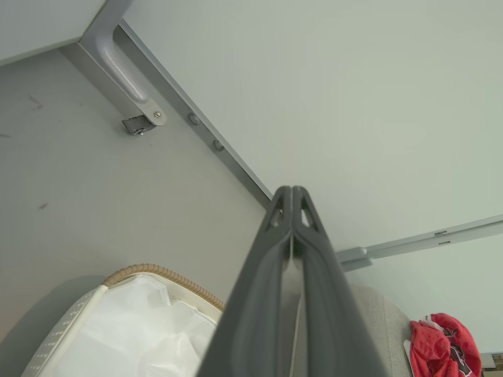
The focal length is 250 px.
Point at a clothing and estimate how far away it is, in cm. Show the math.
Pixel: (444, 346)
Opposite edges: (409, 344), (476, 344)
Size in the image = 476 - 409 = 67 px
Actual size: about 13.9 cm
Depth = focal length * actual size / size in the image = 250 * 13.9 / 67 = 51.9 cm
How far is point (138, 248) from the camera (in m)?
0.49
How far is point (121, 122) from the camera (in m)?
0.55
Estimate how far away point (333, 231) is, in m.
0.87
